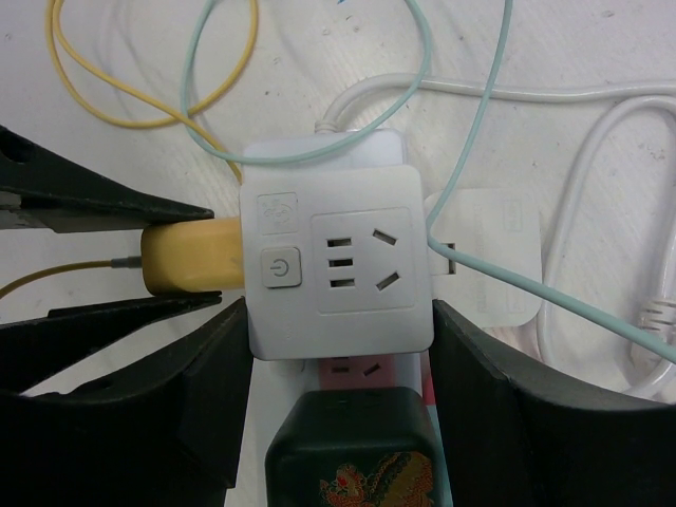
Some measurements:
How much distance separates the camera from the white cube adapter at (338, 254) in cm? No need to be exact. Just the number.
Answer: 13
I need to know which is nearer the camera, the pink outlet at (364, 370) or the dragon emblem at (355, 449).
Answer: dragon emblem
Report the depth value at the spot at pixel (26, 186). Use cm. No need to be exact. Just the number.
Answer: 11
Which of the two, the spot at pixel (18, 188) or the spot at pixel (115, 322), is further from the camera?
Answer: spot at pixel (115, 322)
How far off is the pink outlet at (364, 370) from the spot at pixel (425, 474) in cm? No need to be exact. Just the number.
Answer: 6
Looking at this photo, what's the depth of the spot at pixel (207, 192) in cm? No need to be exact. Just the number.
Answer: 23
Tell me whether the spot at pixel (425, 474) is closer to the camera than the spot at pixel (15, 145).
Answer: No
